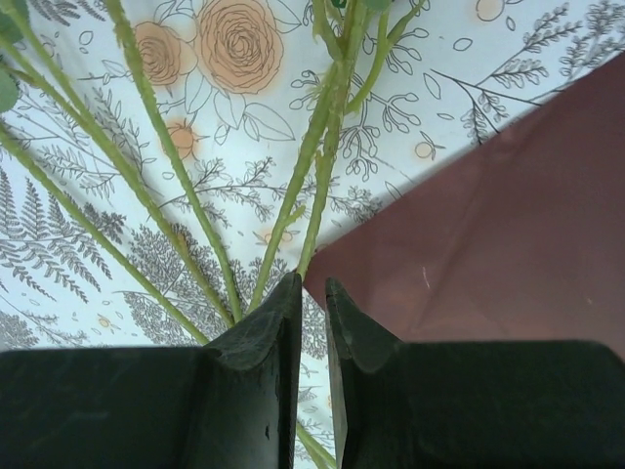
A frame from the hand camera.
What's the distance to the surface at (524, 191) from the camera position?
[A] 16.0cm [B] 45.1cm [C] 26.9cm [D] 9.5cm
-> [A]
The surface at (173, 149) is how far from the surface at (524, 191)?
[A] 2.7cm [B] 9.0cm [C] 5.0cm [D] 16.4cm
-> [D]
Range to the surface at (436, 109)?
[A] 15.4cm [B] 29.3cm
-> [A]
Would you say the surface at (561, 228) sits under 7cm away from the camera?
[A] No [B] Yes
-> [A]
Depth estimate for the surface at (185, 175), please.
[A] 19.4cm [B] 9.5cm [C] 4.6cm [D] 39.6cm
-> [A]
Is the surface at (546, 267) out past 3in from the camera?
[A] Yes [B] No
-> [A]
